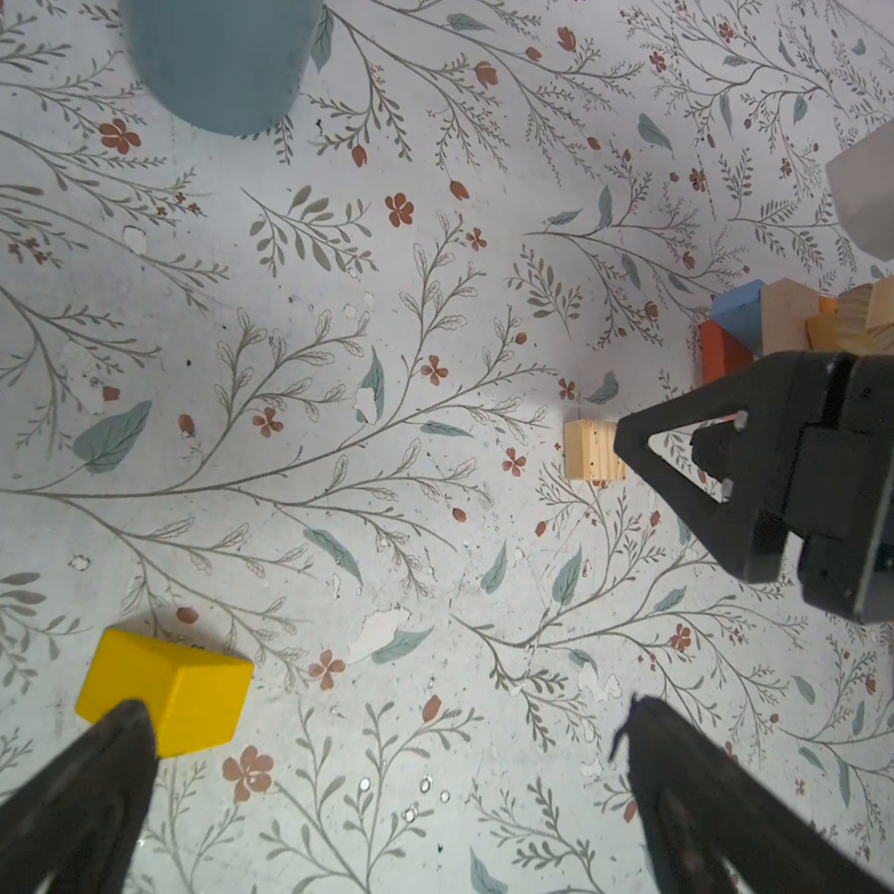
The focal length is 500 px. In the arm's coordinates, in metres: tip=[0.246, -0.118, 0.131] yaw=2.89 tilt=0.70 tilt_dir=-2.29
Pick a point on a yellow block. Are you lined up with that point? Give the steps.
Yellow block: pixel (165, 690)
Where the gripper would land if it went straight down: (282, 614)
Offset right in the picture ≈ -0.042 m
Offset up in the picture ≈ -0.016 m
Picture right, in the arm's axes = (cos(yaw), sin(yaw)) = (cos(2.89), sin(2.89)) = (-0.969, 0.249)
Picture up, in the arm's axes = (-sin(yaw), cos(yaw)) = (-0.249, -0.969)
Move = offset right × picture right + offset up × picture up = -0.042 × (-0.969, 0.249) + (-0.016) × (-0.249, -0.969) = (0.045, 0.005) m
New position = tip + move = (0.246, -0.118) + (0.045, 0.005) = (0.291, -0.113) m
Distance to move = √(0.045² + 0.005²) = 0.045 m
Lined up (within 0.02 m)? 0.045 ≥ 0.02, so no
